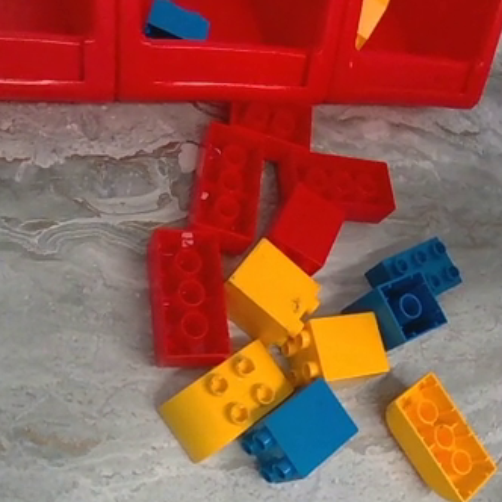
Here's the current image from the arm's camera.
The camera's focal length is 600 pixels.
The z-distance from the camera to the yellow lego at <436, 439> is 31.0 centimetres.
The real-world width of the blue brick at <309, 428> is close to 3.2 centimetres.
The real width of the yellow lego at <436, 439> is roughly 3.7 centimetres.
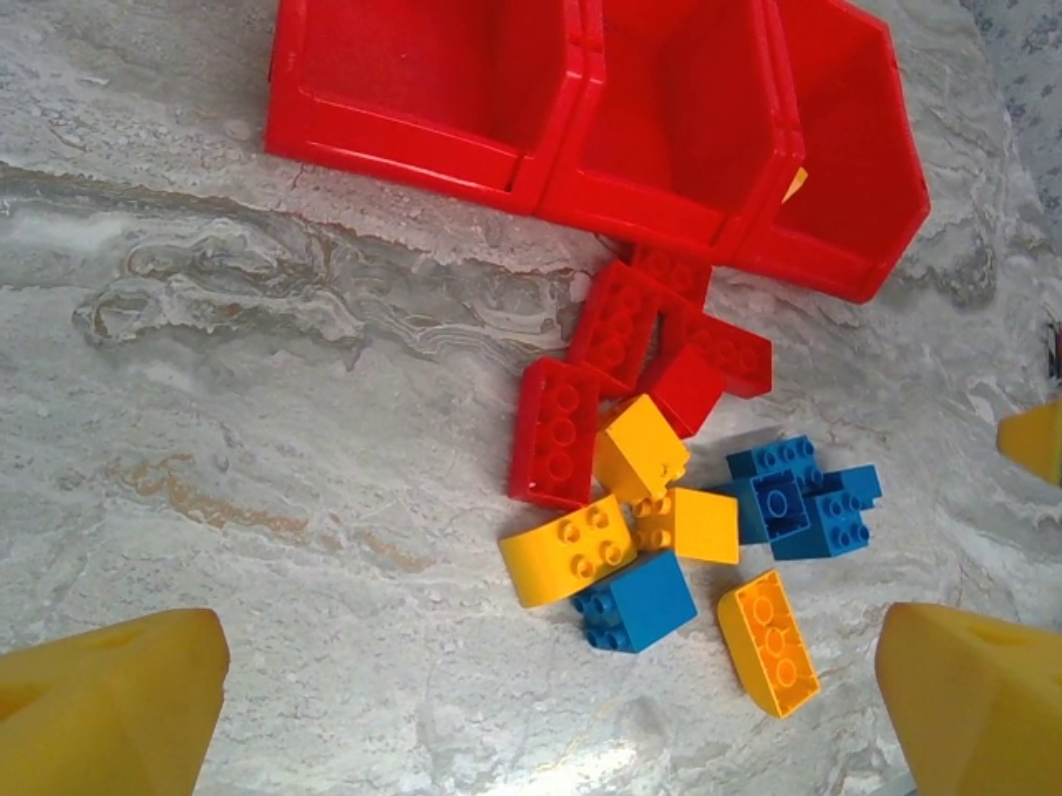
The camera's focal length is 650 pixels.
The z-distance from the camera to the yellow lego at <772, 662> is 31.8 centimetres.
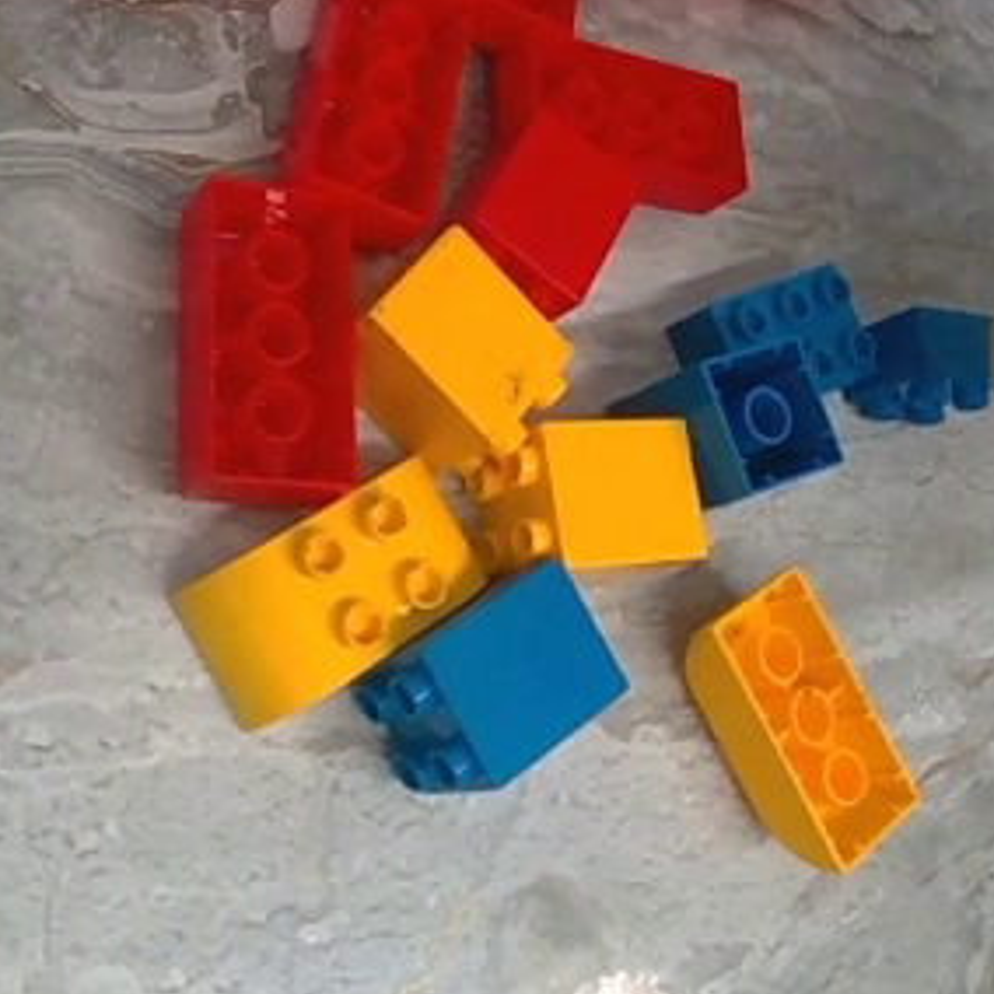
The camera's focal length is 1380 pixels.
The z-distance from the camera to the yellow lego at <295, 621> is 26.6 centimetres.
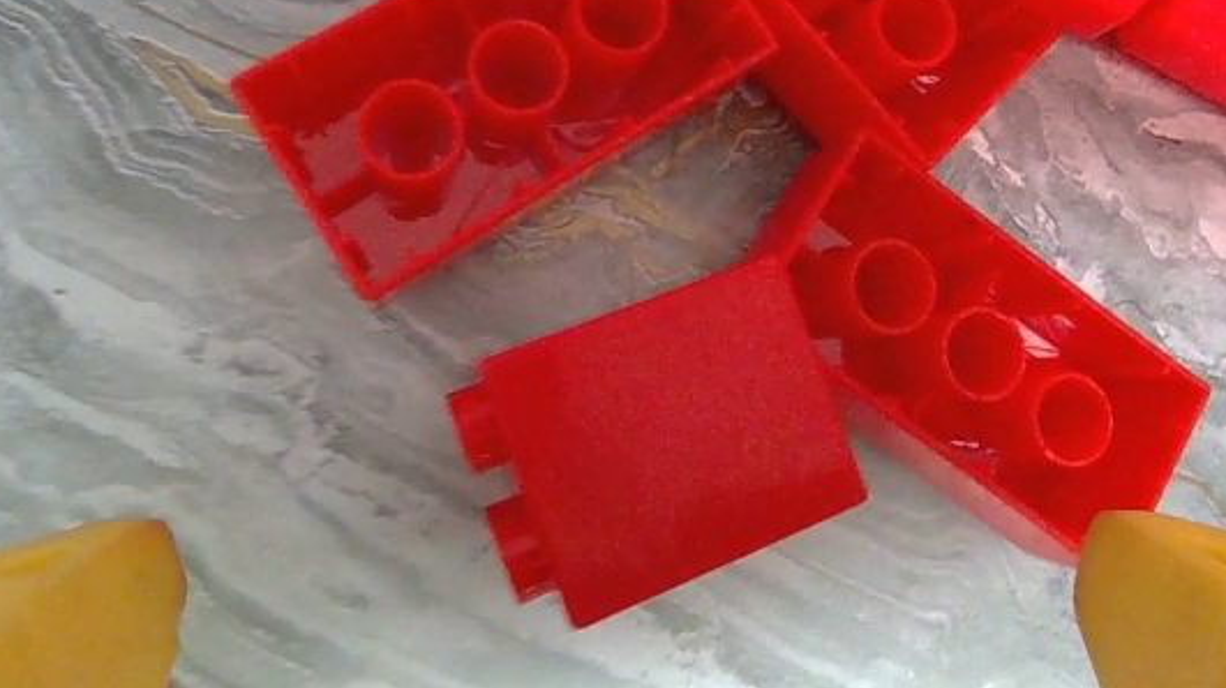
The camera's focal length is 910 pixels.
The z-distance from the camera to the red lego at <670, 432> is 10.3 centimetres.
